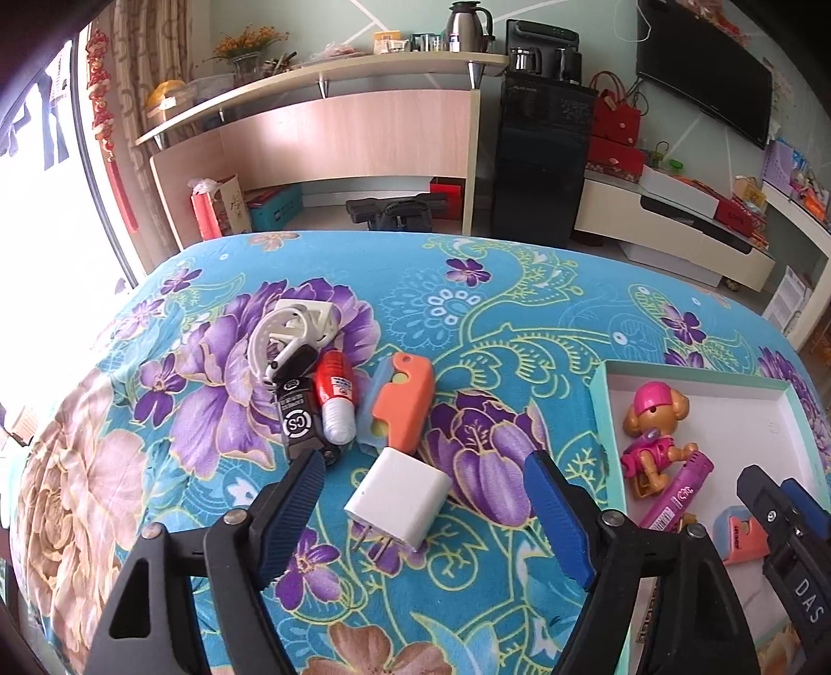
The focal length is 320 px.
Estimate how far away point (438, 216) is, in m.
1.24
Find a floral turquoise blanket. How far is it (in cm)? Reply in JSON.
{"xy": [169, 434], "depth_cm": 18.5}
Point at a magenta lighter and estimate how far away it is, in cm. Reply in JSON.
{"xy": [665, 514], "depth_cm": 12.6}
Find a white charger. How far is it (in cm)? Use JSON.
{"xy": [399, 498], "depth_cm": 14.6}
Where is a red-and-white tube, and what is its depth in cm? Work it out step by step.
Location: (333, 373)
Edges: (319, 400), (353, 394)
Size in pixels = √((353 − 319)² + (400 − 394)²) = 35 px
True size ≈ 2.1 cm
Depth = focal length × true size ÷ size in pixels = 320 × 2.1 ÷ 35 = 19.2 cm
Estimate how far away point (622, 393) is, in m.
0.21
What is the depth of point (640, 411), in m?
0.17
